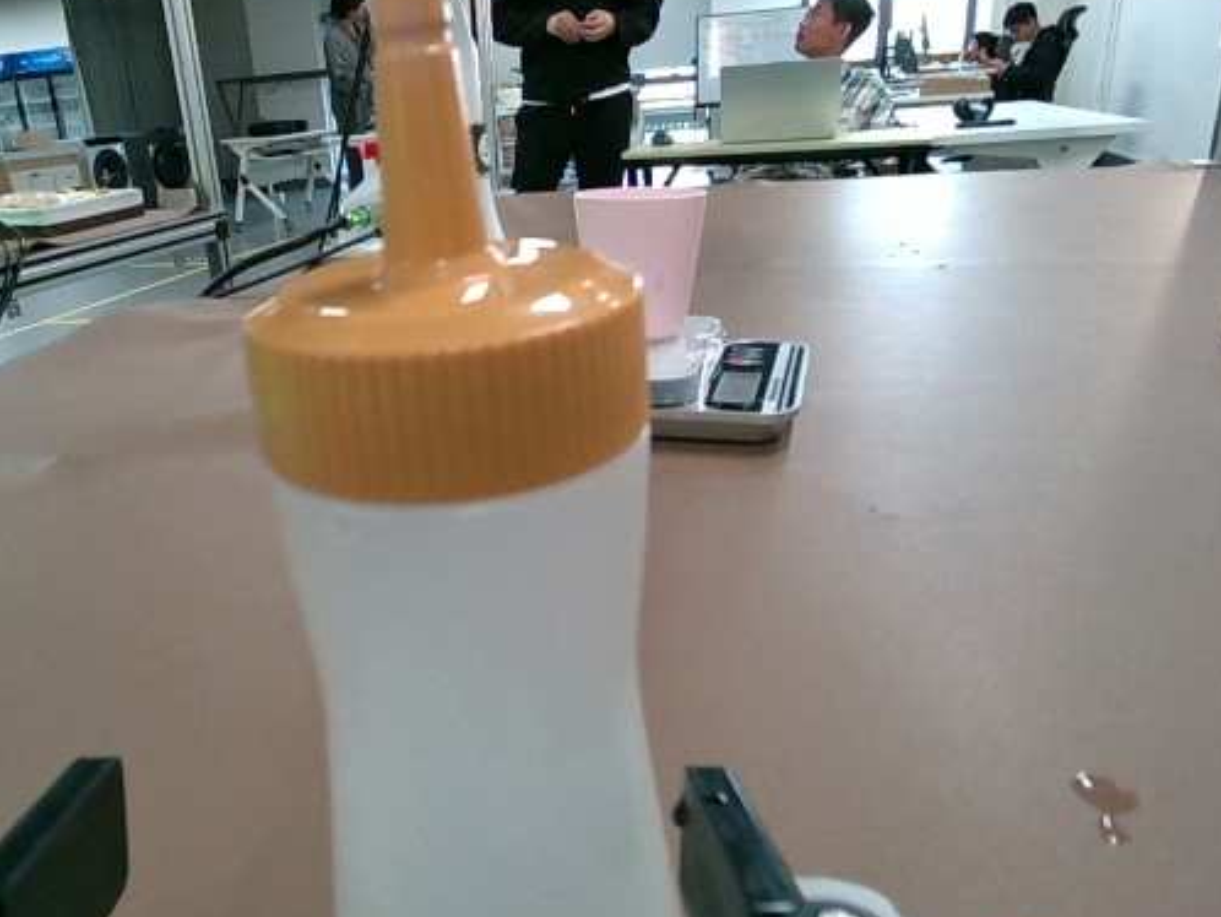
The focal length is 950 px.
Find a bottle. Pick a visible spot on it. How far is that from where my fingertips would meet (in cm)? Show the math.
Where the fingertips would meet: pixel (412, 783), depth ≈ 16.4 cm
Bottle: pixel (474, 682), depth ≈ 11.9 cm
Ahead = object depth - fingertip depth = 11.9 - 16.4 = -4.5 cm
Right of the fingertips ≈ 1.1 cm
Down from the fingertips ≈ -2.9 cm
Distance = √(ahead² + right² + down²) = √((-4.5)² + 1.1² + (-2.9)²) = 5.5 cm
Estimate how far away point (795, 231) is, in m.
1.124
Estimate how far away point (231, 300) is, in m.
0.966
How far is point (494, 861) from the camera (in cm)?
12.9
